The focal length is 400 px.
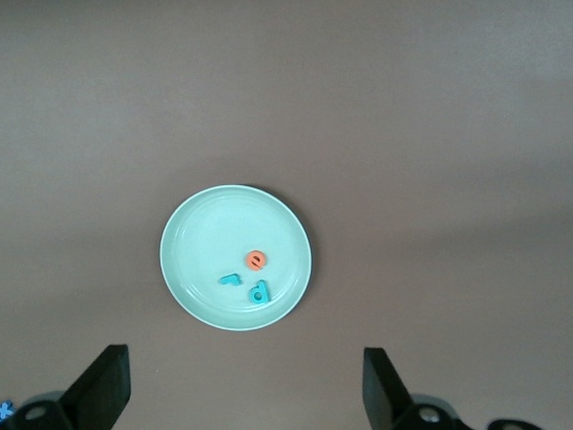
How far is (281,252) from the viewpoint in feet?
1.733

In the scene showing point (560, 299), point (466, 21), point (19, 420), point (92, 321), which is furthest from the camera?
point (92, 321)

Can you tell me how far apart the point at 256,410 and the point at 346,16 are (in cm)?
55.0

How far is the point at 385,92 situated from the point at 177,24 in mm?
267

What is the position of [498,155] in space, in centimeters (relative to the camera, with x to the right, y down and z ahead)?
(25.8, -7.2, 48.8)

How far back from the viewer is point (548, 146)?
0.482 metres

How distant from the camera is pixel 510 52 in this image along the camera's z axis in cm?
46.2

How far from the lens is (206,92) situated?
495 millimetres

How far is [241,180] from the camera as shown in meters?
0.517

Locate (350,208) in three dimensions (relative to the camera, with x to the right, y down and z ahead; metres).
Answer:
(0.082, -0.009, 0.514)

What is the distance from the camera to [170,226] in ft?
1.686

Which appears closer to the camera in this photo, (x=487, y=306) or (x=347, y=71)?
(x=347, y=71)

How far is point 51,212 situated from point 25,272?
10.5 centimetres

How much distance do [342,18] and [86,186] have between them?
0.395m

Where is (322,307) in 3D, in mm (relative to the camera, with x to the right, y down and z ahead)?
(49, 126, 546)

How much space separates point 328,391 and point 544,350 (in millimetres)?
295

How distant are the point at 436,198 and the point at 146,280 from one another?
1.331ft

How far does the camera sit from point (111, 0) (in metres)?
0.480

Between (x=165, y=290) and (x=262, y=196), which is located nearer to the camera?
(x=262, y=196)

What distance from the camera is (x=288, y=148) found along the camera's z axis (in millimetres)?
503

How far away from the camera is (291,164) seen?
50.8 cm

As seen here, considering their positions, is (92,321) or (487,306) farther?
(92,321)

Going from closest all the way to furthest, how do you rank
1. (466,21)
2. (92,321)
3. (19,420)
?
(19,420) < (466,21) < (92,321)
